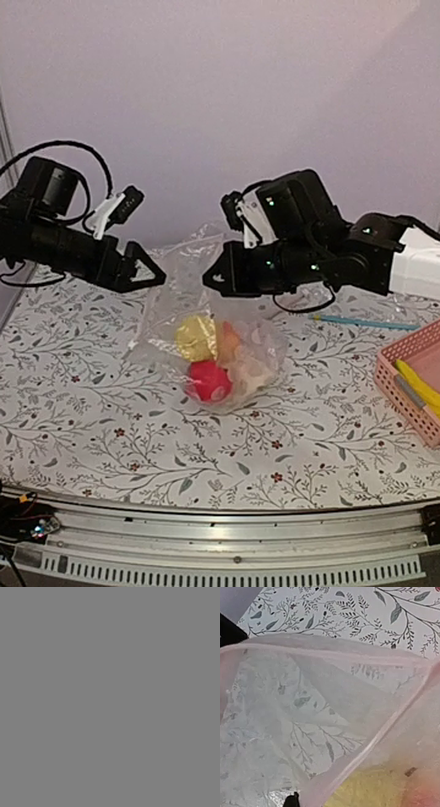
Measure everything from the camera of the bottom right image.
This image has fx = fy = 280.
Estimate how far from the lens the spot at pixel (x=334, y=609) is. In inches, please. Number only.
19.2
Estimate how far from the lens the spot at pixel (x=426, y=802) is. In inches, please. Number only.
11.5
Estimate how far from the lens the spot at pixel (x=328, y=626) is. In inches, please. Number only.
18.9
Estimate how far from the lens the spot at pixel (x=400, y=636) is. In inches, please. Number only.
16.2
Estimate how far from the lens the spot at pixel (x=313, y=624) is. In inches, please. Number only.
19.5
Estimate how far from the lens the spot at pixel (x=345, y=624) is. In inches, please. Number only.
18.3
